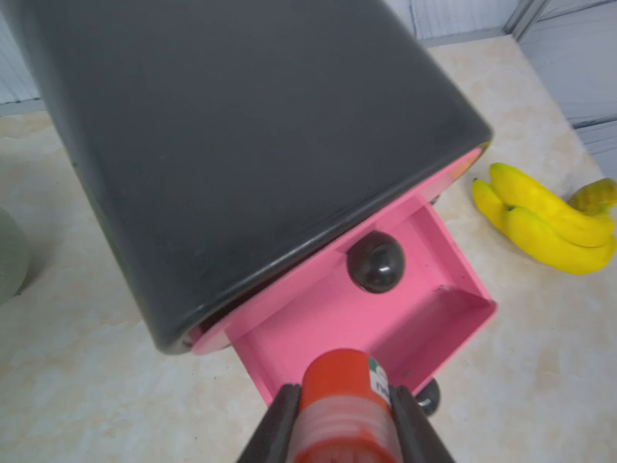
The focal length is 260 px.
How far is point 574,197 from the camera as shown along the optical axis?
0.312 m

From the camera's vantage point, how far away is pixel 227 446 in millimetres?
220

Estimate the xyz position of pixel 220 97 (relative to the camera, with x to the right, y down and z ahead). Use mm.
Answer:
(-36, -52, 115)

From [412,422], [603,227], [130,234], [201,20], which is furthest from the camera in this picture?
[603,227]

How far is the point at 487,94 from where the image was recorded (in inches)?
14.87

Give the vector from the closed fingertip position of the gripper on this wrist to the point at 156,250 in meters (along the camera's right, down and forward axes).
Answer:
(-0.062, -0.048, 0.004)

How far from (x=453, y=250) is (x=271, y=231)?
15.1cm

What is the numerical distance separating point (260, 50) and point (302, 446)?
14.3 centimetres

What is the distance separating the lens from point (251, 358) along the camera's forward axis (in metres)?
0.168

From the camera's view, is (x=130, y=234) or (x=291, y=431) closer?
(x=291, y=431)

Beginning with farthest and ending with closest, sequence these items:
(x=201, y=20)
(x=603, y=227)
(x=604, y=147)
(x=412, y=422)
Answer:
(x=604, y=147) > (x=603, y=227) > (x=201, y=20) > (x=412, y=422)

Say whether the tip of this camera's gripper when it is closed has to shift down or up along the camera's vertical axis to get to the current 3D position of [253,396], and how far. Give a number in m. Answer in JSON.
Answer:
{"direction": "down", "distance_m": 0.085}

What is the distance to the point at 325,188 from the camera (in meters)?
0.104

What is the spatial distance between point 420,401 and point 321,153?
0.160 m

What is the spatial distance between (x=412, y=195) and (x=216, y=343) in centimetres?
11.2

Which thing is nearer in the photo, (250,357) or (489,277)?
(250,357)

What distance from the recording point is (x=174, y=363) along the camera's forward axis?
23.9 centimetres

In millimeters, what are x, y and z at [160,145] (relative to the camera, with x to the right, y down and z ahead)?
(-56, -30, 107)

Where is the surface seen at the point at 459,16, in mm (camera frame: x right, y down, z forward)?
(228, -302, 379)

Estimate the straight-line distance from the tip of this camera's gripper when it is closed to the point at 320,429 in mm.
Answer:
29

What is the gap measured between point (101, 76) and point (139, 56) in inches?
0.65

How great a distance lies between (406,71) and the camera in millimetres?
126

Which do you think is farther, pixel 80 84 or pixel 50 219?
pixel 50 219

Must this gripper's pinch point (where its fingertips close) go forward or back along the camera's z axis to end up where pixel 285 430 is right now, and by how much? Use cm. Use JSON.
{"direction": "back", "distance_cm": 2.4}

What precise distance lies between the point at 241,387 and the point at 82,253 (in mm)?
191

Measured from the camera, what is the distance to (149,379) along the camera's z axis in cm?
23.5

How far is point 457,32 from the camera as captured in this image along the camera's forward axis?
40.2cm
